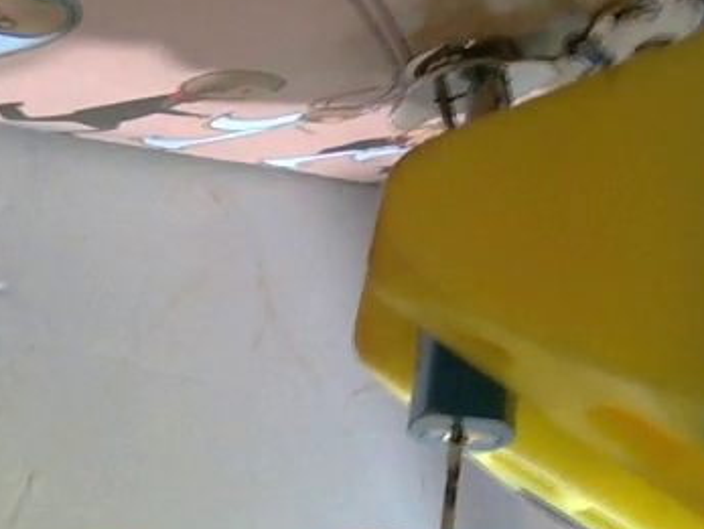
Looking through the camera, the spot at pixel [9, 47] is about 8.2 centimetres away.
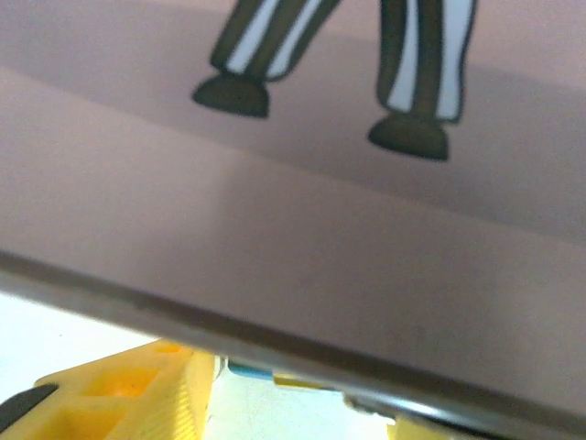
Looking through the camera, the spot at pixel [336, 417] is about 10.6 centimetres away.
